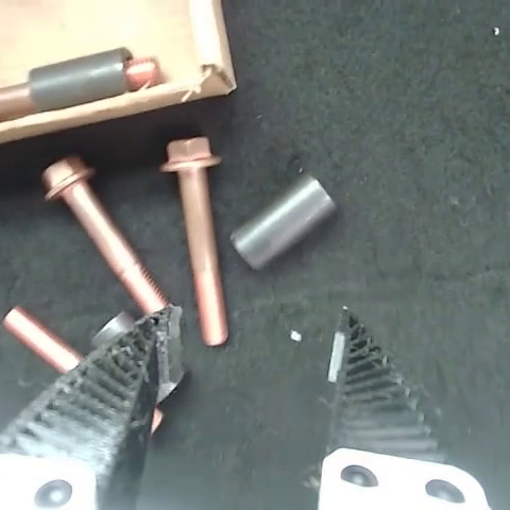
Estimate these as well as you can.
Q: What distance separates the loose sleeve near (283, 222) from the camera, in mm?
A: Roughly 163mm.
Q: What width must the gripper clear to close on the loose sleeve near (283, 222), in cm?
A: Roughly 1.6cm.
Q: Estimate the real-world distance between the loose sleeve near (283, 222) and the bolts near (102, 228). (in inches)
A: Roughly 2.5in.
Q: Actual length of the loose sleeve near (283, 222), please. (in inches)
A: Roughly 1.4in.
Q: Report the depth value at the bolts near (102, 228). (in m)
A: Roughly 0.174m.
